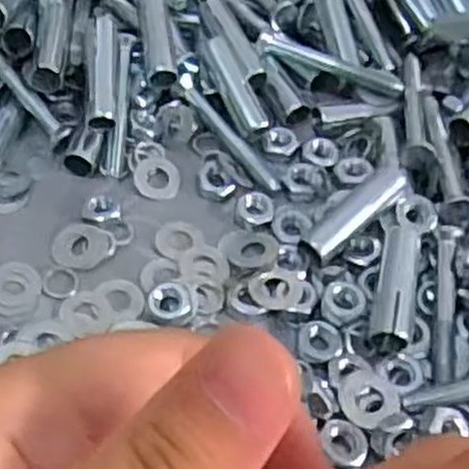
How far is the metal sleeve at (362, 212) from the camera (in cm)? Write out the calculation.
Endpoints: (311, 249), (403, 170)
Physical span: about 3.9 cm
Span in the image = sqrt((403 - 311)^2 + (249 - 170)^2) = 121 px
Focal length: about 790 px
Depth = focal length * physical span / span in the image = 790 * 3.9 / 121 = 25.5 cm
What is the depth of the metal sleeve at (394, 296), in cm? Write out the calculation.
Endpoints: (401, 225), (388, 351)
Physical span: about 3.8 cm
Span in the image = sqrt((401 - 388)^2 + (351 - 225)^2) = 127 px
Depth = focal length * physical span / span in the image = 790 * 3.8 / 127 = 23.6 cm
